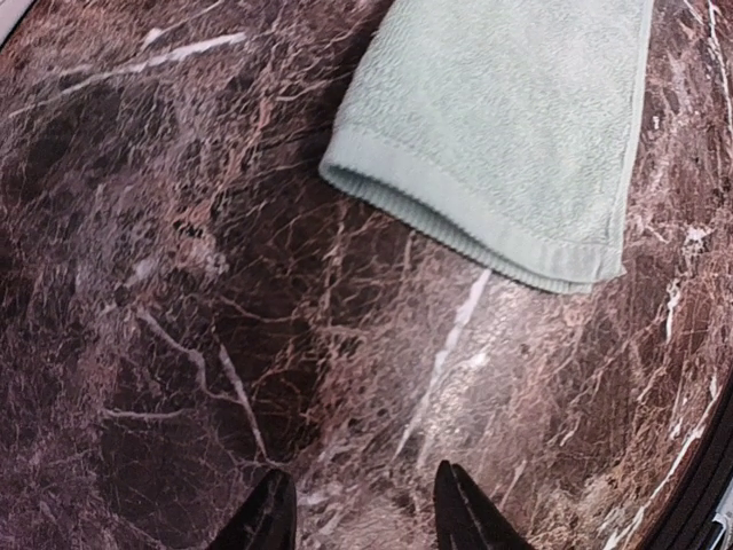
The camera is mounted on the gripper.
<question>For alignment with the towel near x=487, y=125, would you move the gripper left or right?
[A] right
[B] left</question>
<answer>A</answer>
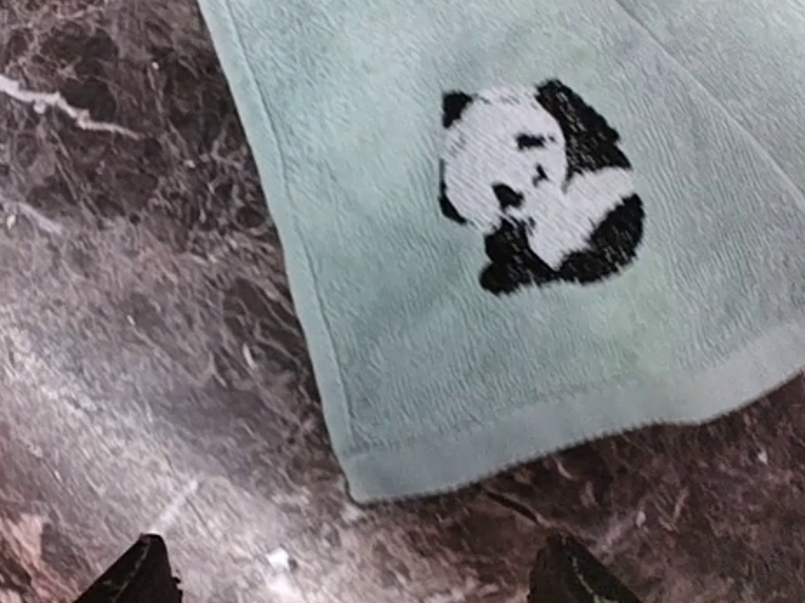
<question>For alignment with the towel near x=591, y=176, would you move the gripper left or right?
[A] left
[B] right</question>
<answer>B</answer>
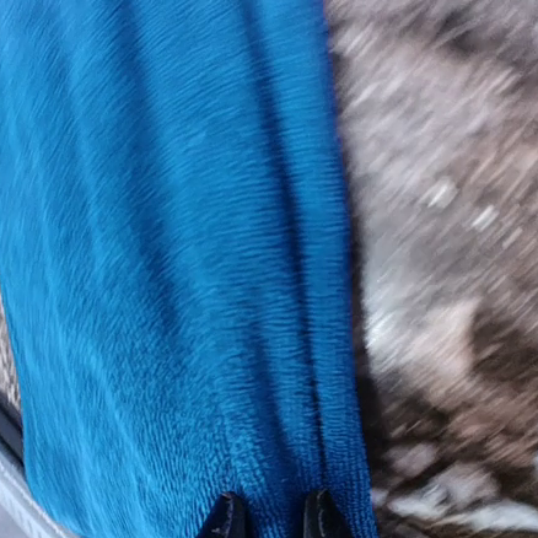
<question>For alignment with the blue cloth near x=162, y=184, would you move the gripper left or right?
[A] right
[B] left</question>
<answer>B</answer>
